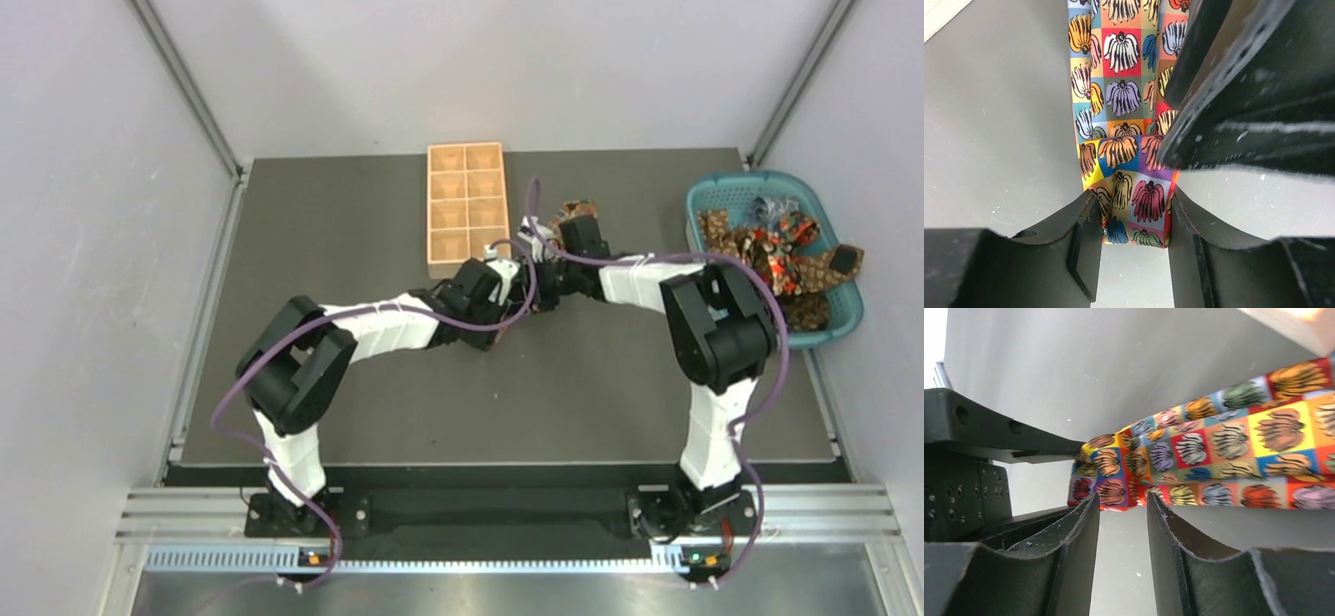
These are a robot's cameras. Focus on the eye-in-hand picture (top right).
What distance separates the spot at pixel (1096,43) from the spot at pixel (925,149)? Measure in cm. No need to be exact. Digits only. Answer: 12
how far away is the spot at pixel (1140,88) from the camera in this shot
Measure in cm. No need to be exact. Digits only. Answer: 13
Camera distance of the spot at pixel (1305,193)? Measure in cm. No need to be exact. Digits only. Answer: 16
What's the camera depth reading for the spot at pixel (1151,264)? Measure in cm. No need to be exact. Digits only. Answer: 17
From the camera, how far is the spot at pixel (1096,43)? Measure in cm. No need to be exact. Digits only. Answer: 12
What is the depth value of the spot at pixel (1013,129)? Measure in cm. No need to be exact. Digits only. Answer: 14
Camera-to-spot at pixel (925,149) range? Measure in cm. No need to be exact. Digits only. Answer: 14
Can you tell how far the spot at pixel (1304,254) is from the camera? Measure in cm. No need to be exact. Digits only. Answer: 3
